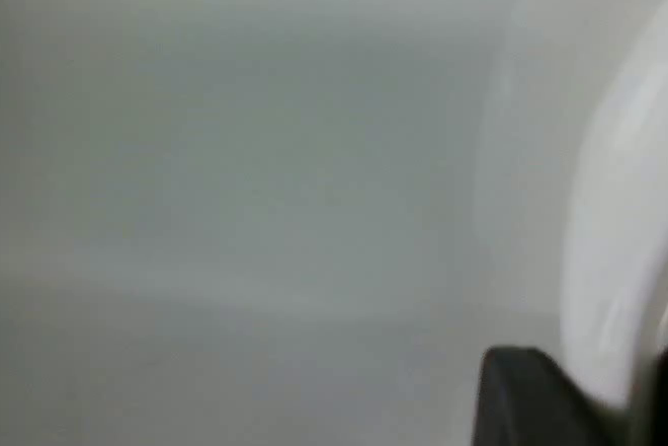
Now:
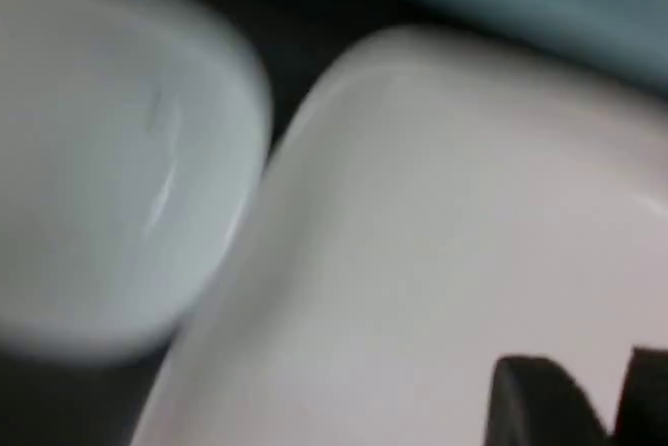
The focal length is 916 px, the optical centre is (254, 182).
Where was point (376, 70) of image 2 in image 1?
out of view
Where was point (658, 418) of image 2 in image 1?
on the gripper
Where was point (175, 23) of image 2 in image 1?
out of view
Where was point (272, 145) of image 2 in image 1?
out of view
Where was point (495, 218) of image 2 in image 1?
out of view
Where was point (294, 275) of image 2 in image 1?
out of view
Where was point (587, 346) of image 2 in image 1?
out of view
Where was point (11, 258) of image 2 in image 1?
out of view
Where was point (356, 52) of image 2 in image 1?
out of view
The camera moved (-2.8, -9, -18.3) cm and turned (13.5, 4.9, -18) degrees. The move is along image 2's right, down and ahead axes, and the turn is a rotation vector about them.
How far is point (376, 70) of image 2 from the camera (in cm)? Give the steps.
Same point in image 1: out of view, so can't triangulate
Depth by eye: about 30.5 cm
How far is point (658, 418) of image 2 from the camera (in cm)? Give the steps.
Same point in image 1: it moves with the camera, so can't triangulate
Depth by eye: about 10.5 cm
